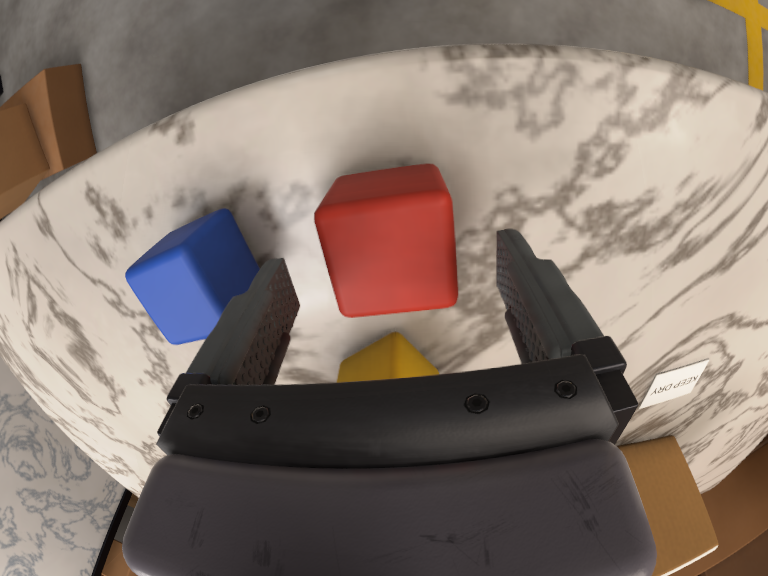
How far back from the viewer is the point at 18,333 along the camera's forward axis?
0.304 meters

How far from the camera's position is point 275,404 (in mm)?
66

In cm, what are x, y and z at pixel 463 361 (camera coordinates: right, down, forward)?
(6.4, 5.9, 26.3)

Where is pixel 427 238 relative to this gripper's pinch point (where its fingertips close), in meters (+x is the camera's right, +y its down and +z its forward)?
(0.015, -0.013, -0.012)

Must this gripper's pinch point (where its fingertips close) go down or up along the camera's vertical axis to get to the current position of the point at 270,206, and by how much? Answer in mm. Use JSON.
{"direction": "up", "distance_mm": 42}

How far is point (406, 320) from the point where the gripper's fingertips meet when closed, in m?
0.095

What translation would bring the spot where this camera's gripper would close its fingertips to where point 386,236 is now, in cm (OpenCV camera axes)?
(-0.2, -1.3, -1.2)

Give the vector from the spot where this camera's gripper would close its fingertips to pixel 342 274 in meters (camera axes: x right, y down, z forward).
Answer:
(-0.022, 0.002, 0.000)

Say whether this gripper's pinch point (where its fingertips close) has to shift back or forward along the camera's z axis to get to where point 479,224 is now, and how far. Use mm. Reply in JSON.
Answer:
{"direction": "forward", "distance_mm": 46}

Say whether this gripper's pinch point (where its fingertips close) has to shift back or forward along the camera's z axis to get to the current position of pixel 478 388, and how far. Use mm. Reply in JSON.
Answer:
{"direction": "back", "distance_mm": 92}

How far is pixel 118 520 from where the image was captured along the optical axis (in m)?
1.135

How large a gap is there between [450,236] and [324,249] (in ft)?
0.180

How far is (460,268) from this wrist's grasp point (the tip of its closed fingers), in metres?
0.079

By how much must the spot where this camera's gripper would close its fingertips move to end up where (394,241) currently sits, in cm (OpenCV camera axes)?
(0.1, -1.1, -1.0)

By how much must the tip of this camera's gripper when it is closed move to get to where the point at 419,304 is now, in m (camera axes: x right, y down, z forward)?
(0.013, 0.016, 0.007)

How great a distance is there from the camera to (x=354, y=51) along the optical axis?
0.722 m

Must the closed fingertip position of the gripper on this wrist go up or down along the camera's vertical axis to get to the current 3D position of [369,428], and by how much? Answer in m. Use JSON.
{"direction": "down", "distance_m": 0.034}

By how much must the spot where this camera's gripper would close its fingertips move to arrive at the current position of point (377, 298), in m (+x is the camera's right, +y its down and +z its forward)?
(-0.006, 0.013, 0.006)

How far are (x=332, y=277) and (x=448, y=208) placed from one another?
0.061 m

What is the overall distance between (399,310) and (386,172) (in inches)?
2.81
